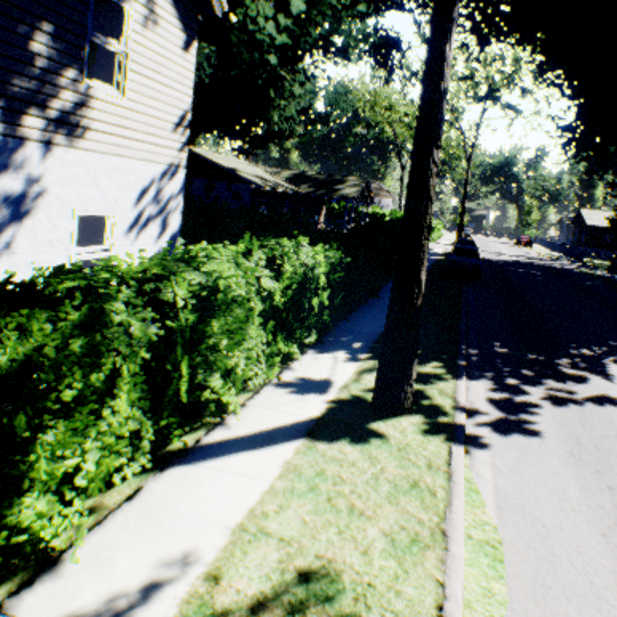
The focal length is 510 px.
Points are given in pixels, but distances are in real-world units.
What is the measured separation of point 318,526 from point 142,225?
7.15 m

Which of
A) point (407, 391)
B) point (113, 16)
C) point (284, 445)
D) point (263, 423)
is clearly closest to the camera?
point (284, 445)

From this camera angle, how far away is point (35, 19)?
7.23 m

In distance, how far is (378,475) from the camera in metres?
6.15

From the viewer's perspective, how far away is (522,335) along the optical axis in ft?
47.3

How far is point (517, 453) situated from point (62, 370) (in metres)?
5.81

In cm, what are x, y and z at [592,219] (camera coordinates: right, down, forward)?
(3962, -1238, 6504)

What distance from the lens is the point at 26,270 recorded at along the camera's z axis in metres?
8.06

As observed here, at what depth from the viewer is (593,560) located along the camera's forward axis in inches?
197

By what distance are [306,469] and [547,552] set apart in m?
2.71

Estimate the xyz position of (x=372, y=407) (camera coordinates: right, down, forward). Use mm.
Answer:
(1055, 1517, 8129)

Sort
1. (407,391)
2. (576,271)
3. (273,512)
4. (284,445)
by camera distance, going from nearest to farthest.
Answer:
1. (273,512)
2. (284,445)
3. (407,391)
4. (576,271)

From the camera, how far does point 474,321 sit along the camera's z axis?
1583cm

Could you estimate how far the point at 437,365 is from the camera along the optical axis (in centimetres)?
1049

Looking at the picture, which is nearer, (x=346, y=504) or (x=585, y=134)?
(x=346, y=504)

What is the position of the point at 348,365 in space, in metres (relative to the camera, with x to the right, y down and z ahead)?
(0.84, 1.08, 10.06)

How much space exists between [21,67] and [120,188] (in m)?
2.62

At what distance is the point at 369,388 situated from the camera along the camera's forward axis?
29.3 feet

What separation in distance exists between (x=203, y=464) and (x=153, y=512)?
95 cm

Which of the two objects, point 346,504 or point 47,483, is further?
point 346,504

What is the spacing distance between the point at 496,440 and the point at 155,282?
17.3 feet

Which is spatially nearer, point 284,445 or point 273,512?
point 273,512

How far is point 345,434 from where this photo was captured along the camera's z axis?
7153 millimetres
